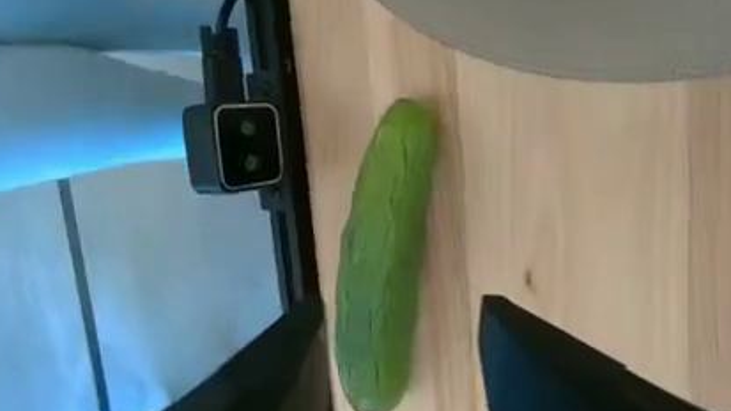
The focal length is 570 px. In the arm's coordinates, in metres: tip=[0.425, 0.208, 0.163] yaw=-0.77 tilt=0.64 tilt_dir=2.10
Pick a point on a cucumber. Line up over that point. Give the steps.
Cucumber: at (384, 227)
Where the gripper would land: (602, 209)
Offset right in the picture ≈ -0.087 m
Offset up in the picture ≈ -0.014 m
Picture right, in the arm's axes = (cos(yaw), sin(yaw)) = (cos(-0.77), sin(-0.77)) = (0.718, -0.696)
Picture up, in the arm's axes = (-sin(yaw), cos(yaw)) = (0.696, 0.718)
Move = offset right * picture right + offset up * picture up = -0.087 * (0.718, -0.696) + (-0.014) * (0.696, 0.718) = (-0.072, 0.050) m
Target = tip + move = (0.425, 0.208) + (-0.072, 0.050) = (0.353, 0.258) m
Length of the move = sqrt((-0.072)^2 + 0.050^2) = 0.088 m
Lined up before moving (within 0.02 m)? 0.088 >= 0.02, so no
